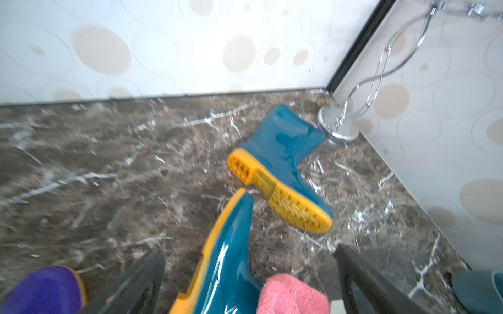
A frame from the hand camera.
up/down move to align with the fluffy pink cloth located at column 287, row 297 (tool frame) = down: 167 mm
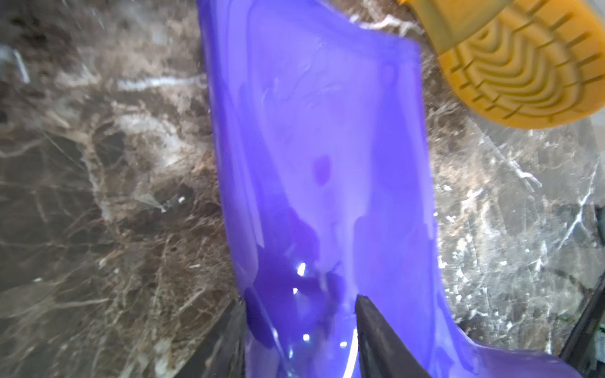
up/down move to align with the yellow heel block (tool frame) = up: 103 mm
